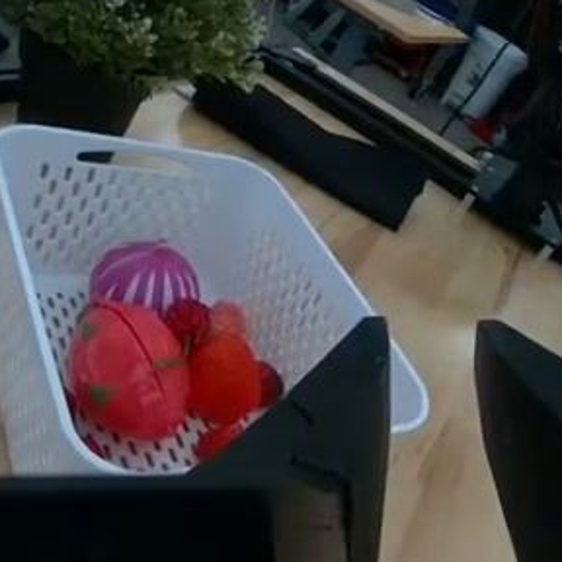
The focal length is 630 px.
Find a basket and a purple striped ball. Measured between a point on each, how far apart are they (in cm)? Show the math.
Basket: pixel (200, 200), depth ≈ 35.9 cm
Purple striped ball: pixel (143, 270), depth ≈ 30.9 cm
Offset in the image plane ≈ 4.0 cm
Depth offset = 35.9 - 30.9 = 5.0 cm
Total distance = √(offset in the image plane² + depth offset²) = √(4.0² + 5.0²) = 6.4 cm
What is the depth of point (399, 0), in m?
2.296
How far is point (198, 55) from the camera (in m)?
0.372
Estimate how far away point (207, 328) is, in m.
0.302
